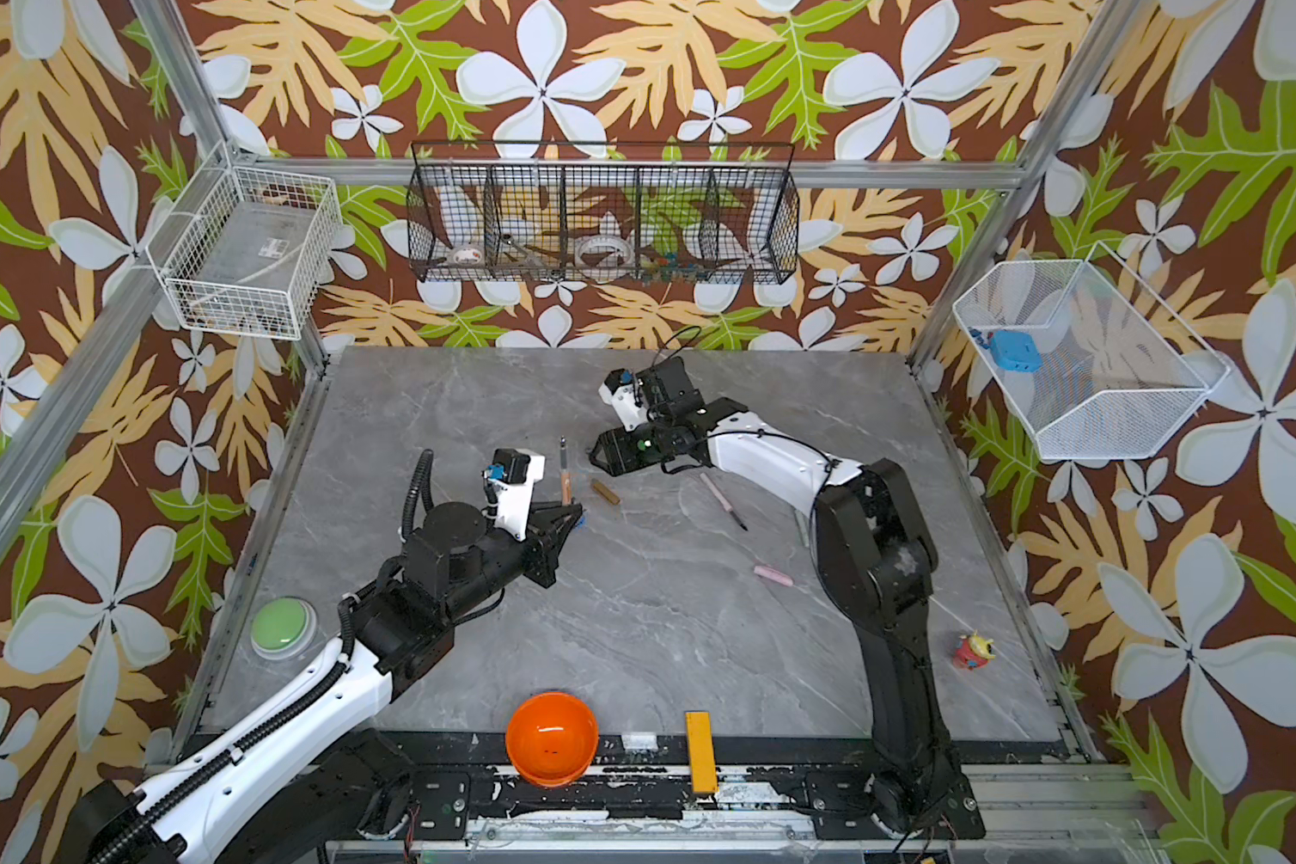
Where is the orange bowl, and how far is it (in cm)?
(552, 738), 78.4 cm
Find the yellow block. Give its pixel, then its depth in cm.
(699, 729), 80.3 cm
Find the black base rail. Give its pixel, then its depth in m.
(476, 777), 0.782 m
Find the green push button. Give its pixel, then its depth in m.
(280, 623), 0.881 m
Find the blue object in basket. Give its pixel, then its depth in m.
(1011, 349), 0.874 m
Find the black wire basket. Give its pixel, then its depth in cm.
(586, 211), 98.8 cm
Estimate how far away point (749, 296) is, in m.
1.159
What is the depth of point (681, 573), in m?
0.950
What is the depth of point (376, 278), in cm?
112.1
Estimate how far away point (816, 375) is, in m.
1.232
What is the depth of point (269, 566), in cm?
96.5
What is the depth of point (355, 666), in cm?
52.7
